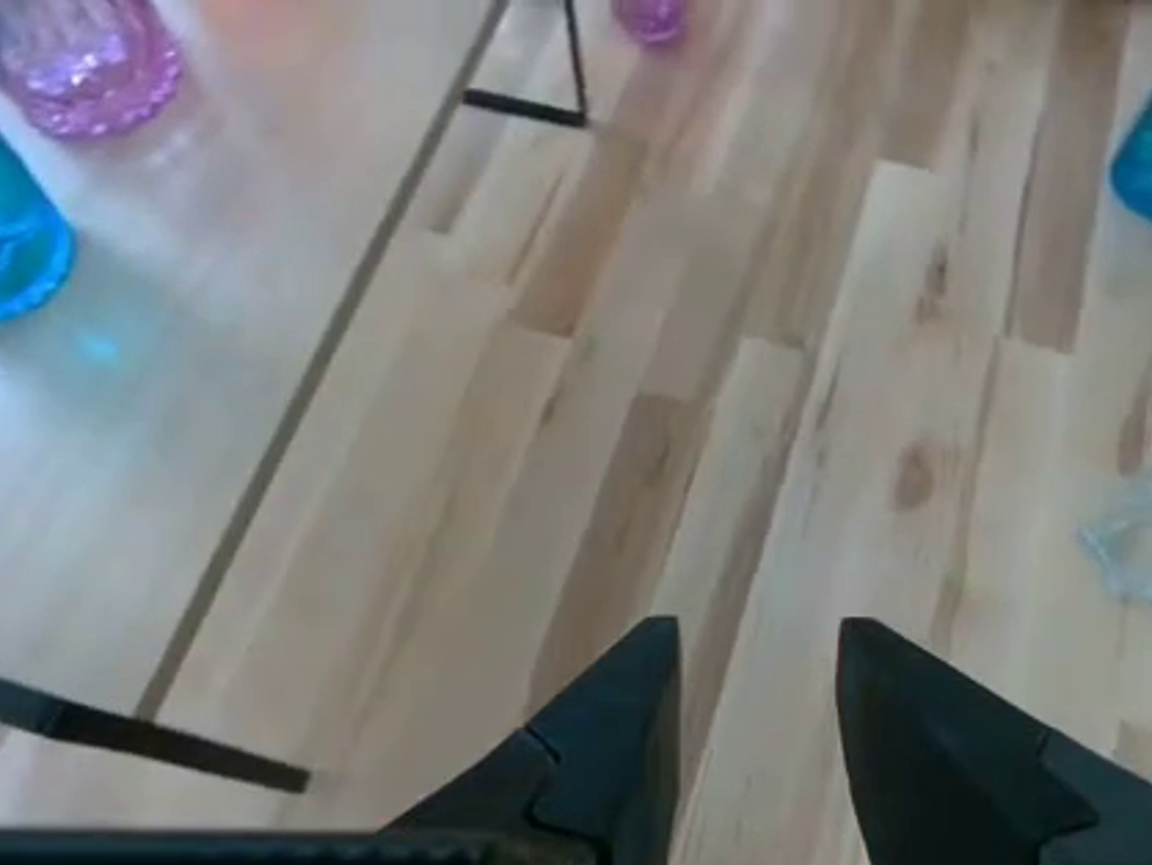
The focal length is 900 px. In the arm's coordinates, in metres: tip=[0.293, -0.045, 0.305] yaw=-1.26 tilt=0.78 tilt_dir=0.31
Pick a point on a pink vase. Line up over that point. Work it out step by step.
Pink vase: pixel (81, 56)
Spot straight below the gripper: (710, 842)
Gap right in the image ≈ -0.240 m
Gap up in the image ≈ 0.263 m
Image right, in the arm's axes = (cos(yaw), sin(yaw)) = (cos(-1.26), sin(-1.26)) = (0.306, -0.952)
Image up, in the arm's axes = (-sin(yaw), cos(yaw)) = (0.952, 0.306)
Move = gap right · image right + gap up · image up = -0.240 · (0.306, -0.952) + 0.263 · (0.952, 0.306) = (0.177, 0.309) m
New position = tip + move = (0.293, -0.045) + (0.177, 0.309) = (0.470, 0.264) m
Length of the move = √(0.177² + 0.309²) = 0.356 m
Lined up to begin with (within 0.02 m)? 0.356 ≥ 0.02, so no
